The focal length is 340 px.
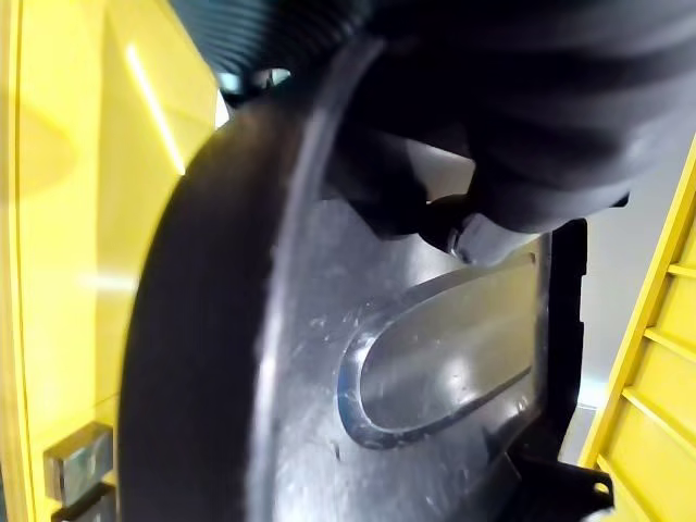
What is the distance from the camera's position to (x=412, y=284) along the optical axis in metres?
0.111

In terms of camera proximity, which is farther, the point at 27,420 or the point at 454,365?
the point at 27,420

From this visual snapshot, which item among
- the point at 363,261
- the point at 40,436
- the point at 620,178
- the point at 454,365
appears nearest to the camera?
the point at 620,178

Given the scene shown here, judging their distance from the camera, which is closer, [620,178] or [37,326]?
[620,178]

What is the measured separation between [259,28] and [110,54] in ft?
2.375

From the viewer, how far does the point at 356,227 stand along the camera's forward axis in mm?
90

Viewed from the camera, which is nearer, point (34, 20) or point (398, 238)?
point (398, 238)

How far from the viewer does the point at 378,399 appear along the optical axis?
0.334 feet

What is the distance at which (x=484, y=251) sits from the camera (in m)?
0.098

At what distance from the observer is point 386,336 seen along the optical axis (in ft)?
0.338

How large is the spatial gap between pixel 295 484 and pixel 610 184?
11.0 centimetres

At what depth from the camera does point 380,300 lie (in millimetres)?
100

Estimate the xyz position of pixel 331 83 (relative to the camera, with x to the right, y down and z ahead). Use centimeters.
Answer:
(-0.4, -3.2, 5.5)

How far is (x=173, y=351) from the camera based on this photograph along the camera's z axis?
0.180 ft

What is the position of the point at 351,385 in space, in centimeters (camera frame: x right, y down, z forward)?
(-0.1, 3.0, 9.5)

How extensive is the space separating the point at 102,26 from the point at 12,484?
73.3cm

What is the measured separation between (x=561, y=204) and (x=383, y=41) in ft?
0.158

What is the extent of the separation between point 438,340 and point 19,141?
2.055 ft

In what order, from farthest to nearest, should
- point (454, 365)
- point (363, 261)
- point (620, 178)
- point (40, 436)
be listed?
point (40, 436) → point (454, 365) → point (363, 261) → point (620, 178)

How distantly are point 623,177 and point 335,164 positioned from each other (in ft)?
0.194

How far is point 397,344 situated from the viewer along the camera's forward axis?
10.7cm

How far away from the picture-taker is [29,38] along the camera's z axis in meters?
0.452

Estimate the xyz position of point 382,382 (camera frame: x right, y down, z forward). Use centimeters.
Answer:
(0.8, 3.1, 10.3)
